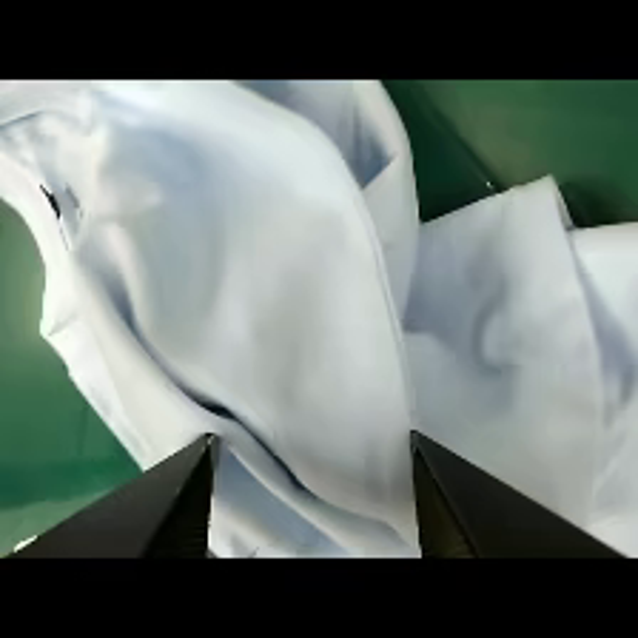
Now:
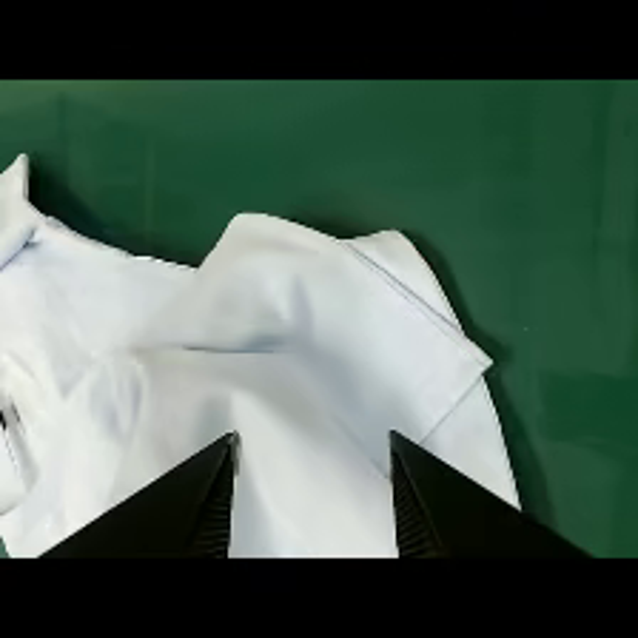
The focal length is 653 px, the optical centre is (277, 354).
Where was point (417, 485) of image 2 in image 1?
on the gripper
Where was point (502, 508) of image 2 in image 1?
on the gripper
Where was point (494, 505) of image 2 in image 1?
on the gripper
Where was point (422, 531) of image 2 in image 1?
on the gripper
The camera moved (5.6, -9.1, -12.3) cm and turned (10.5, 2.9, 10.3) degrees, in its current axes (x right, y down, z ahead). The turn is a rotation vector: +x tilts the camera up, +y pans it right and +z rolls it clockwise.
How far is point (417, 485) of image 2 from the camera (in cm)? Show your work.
Match in image 1: it moves with the camera, so can't triangulate
Estimated depth: about 14.3 cm
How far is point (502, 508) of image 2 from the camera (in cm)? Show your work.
Match in image 1: it moves with the camera, so can't triangulate
Estimated depth: about 12.3 cm
